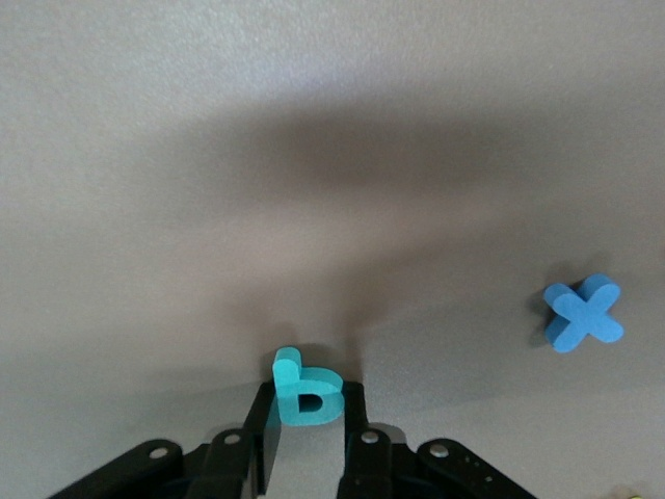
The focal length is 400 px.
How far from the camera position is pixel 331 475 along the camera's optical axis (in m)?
0.175

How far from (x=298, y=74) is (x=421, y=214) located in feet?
0.188

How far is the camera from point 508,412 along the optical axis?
0.162 metres

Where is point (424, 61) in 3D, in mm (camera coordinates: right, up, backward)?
(25, 55, -115)

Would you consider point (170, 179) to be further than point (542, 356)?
No

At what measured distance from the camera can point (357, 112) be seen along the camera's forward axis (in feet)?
0.394

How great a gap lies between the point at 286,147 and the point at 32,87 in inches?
2.98

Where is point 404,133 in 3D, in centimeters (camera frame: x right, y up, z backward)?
(2.1, 3.7, -12.3)

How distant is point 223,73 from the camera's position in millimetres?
116

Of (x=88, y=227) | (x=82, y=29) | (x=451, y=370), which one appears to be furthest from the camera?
(x=451, y=370)

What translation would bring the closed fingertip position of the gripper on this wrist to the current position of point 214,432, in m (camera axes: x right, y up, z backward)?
(-0.040, -0.012, -0.002)

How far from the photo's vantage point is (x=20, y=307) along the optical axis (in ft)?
0.472

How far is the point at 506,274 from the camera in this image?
140 mm

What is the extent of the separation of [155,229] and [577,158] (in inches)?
5.42

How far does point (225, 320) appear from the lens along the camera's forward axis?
146 mm

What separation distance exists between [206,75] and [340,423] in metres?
0.136

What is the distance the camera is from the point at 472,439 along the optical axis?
0.168m

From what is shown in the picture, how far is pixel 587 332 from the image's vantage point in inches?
5.60

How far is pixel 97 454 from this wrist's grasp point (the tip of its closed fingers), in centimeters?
9.4

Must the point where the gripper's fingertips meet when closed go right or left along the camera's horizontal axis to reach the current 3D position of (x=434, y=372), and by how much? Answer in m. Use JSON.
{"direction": "right", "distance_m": 0.049}

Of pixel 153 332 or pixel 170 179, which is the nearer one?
pixel 170 179

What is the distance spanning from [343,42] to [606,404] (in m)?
0.169

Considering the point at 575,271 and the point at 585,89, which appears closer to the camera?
the point at 585,89

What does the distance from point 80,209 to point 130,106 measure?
1.52 inches

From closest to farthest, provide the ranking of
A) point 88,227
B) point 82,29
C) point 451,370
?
1. point 82,29
2. point 88,227
3. point 451,370

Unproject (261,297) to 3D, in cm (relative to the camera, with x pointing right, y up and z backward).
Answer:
(-2.6, -1.6, -14.3)

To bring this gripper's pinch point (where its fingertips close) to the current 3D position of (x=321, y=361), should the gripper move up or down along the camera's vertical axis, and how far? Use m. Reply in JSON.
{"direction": "up", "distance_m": 0.021}
